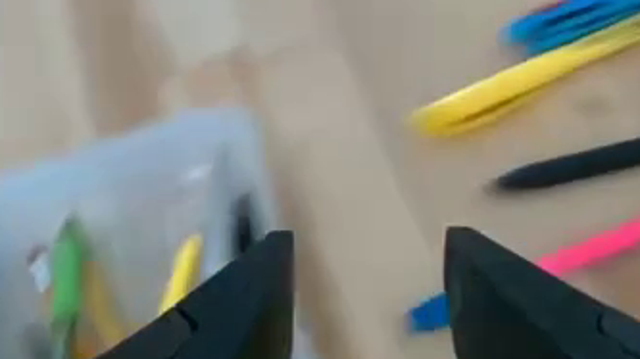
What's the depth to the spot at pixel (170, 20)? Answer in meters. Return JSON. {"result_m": 0.310}
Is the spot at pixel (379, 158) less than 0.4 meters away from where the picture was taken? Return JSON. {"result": true}
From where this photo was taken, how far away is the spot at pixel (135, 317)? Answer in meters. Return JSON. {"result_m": 0.261}
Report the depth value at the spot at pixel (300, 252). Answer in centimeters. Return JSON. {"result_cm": 25.6}
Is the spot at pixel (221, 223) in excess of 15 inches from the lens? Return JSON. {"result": false}
